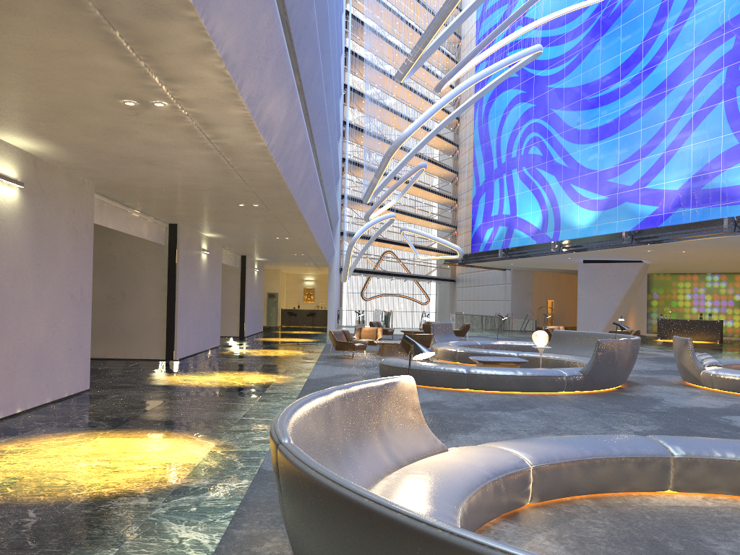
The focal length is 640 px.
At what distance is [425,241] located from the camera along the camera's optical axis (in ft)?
183

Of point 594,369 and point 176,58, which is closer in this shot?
point 176,58

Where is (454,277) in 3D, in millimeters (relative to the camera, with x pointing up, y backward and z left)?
(2052, -61066, -8027)

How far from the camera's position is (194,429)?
7.64 metres

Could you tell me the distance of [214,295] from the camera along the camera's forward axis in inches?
803

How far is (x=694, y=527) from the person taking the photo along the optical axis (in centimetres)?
455

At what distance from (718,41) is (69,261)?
24579 millimetres

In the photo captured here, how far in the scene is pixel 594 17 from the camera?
31.0 m

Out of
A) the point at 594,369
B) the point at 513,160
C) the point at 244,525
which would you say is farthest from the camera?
the point at 513,160

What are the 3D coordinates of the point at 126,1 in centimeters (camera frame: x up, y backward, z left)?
(192, -412, 157)

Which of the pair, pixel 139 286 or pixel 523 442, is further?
pixel 139 286

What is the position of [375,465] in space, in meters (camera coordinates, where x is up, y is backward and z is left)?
(-1.11, -4.27, -0.04)

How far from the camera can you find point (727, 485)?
5225 millimetres

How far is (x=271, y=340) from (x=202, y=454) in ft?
61.4

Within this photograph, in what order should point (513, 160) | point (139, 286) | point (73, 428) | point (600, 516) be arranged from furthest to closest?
point (513, 160), point (139, 286), point (73, 428), point (600, 516)

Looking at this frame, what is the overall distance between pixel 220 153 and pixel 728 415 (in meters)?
8.19

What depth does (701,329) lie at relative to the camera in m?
32.7

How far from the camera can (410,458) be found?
4.68m

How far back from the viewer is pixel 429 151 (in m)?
56.3

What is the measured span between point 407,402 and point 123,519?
7.18ft

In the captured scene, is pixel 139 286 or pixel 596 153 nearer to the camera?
pixel 139 286

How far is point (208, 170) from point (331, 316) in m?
23.1

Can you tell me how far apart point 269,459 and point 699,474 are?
12.5ft
